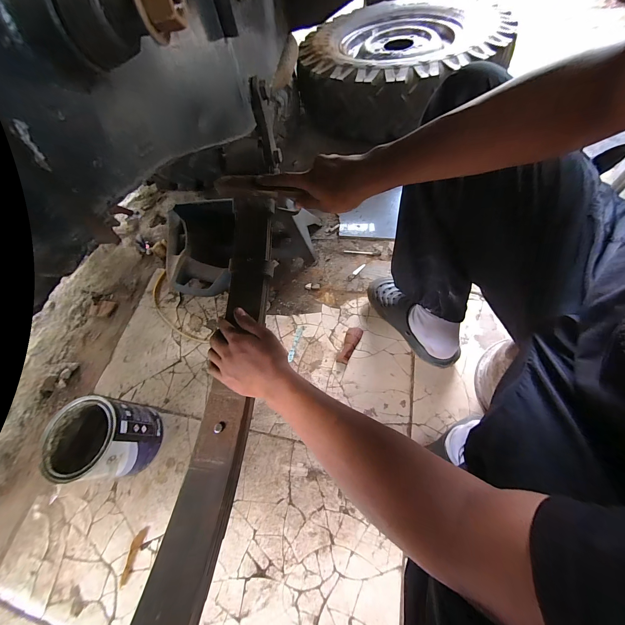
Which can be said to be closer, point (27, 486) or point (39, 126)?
point (39, 126)

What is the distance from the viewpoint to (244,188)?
440mm

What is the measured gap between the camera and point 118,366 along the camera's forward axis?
2.320 feet

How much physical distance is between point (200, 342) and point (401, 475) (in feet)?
2.05

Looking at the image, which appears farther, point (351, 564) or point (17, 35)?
point (351, 564)

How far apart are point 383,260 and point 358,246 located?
0.09 metres

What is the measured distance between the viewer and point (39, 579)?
1.649ft

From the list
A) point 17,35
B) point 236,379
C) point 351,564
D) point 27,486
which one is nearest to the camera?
point 17,35

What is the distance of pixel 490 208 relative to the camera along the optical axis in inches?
16.29

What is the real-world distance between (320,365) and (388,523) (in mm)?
455

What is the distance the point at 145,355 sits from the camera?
0.72m

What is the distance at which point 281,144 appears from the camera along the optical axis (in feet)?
3.28

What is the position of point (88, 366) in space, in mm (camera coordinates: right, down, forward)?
(-586, 142, 705)

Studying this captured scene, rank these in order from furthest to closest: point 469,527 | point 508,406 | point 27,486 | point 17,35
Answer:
point 27,486 → point 508,406 → point 469,527 → point 17,35

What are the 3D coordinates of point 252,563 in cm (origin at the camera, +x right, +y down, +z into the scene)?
(-10.9, 45.7, 49.0)

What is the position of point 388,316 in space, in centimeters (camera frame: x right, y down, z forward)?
(18.2, 1.1, 64.7)

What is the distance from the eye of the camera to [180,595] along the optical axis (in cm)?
28.3

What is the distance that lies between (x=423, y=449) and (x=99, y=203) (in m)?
0.33

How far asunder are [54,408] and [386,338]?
833mm

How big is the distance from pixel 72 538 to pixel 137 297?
0.56 metres

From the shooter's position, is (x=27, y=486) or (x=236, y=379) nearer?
(x=236, y=379)

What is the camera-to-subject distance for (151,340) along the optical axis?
2.399ft

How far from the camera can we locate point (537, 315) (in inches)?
15.63
